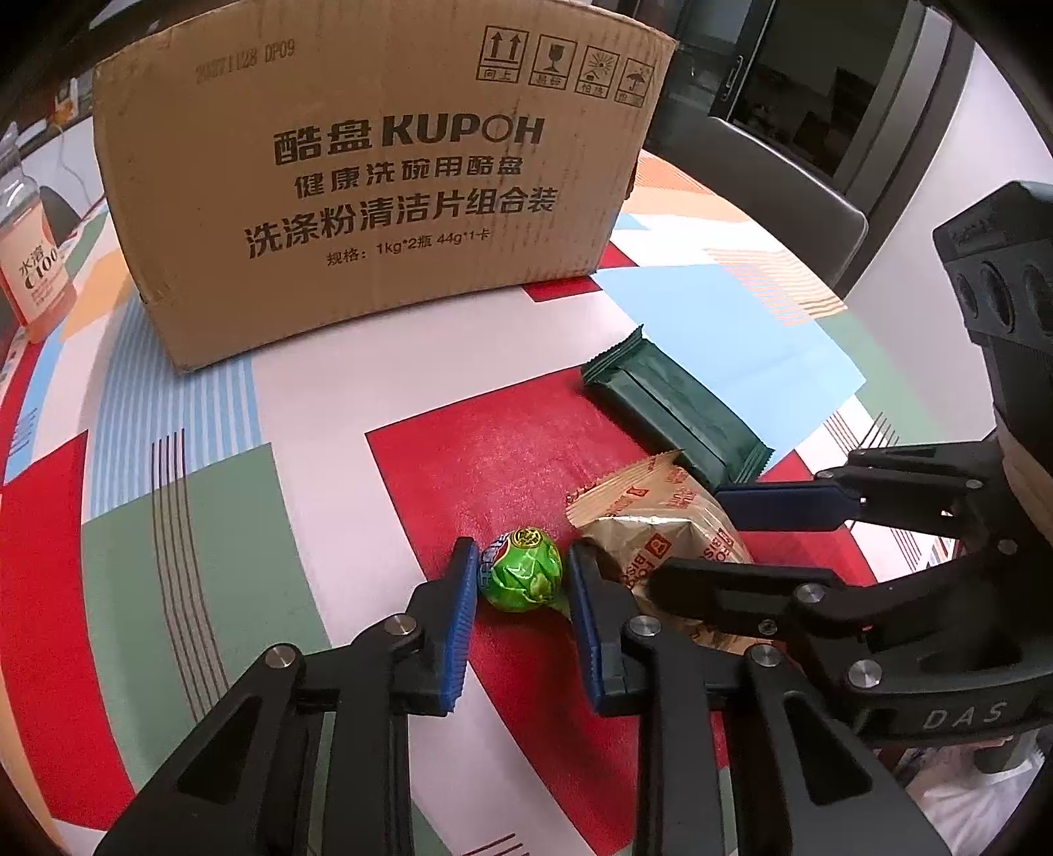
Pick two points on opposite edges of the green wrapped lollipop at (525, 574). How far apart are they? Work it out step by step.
Real span ≈ 2.5 cm
Endpoints: (522, 612), (531, 527)
Span in the image = √((531 − 522)² + (612 − 527)²) = 85 px
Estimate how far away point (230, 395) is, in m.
0.141
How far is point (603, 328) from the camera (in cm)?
20.4
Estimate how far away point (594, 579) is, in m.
0.099
